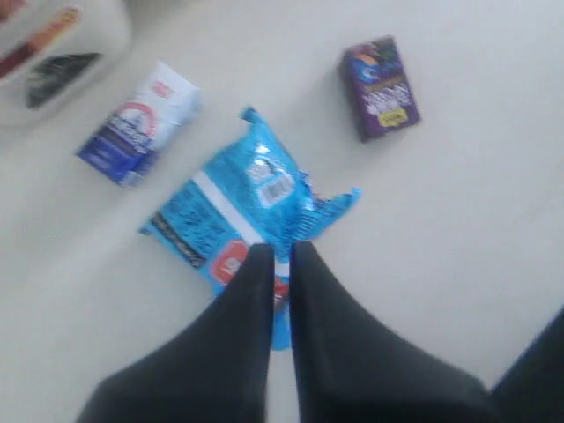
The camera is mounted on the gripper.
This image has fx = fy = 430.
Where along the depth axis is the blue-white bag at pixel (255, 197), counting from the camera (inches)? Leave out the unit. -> 13.7
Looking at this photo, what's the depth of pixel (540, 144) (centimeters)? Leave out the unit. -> 40.3
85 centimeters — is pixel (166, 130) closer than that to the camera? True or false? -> true
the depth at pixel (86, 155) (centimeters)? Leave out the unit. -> 36.7
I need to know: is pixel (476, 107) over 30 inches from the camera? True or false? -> false
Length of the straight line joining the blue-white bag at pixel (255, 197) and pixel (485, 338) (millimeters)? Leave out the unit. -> 226
